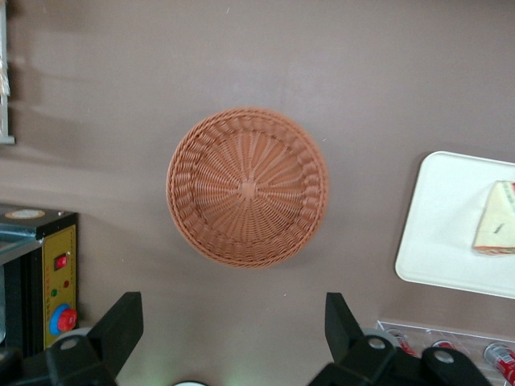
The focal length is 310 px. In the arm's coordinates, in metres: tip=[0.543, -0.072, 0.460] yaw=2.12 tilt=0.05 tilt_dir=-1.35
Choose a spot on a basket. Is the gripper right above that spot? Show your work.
Basket: at (247, 180)
Spot straight below the gripper: (263, 189)
Offset right in the image ≈ -0.030 m
Offset up in the image ≈ 0.018 m
Image right, in the arm's axes = (cos(yaw), sin(yaw)) = (cos(2.12), sin(2.12)) = (-0.522, 0.853)
Image up, in the arm's axes = (-sin(yaw), cos(yaw)) = (-0.853, -0.522)
Move = offset right · image right + offset up · image up = -0.030 · (-0.522, 0.853) + 0.018 · (-0.853, -0.522) = (0.000, -0.035) m
Target = tip + move = (0.543, -0.072) + (0.000, -0.035) = (0.543, -0.107) m
Length of the move = √(0.000² + (-0.035)²) = 0.035 m
Lined up (within 0.02 m)? 0.035 ≥ 0.02, so no
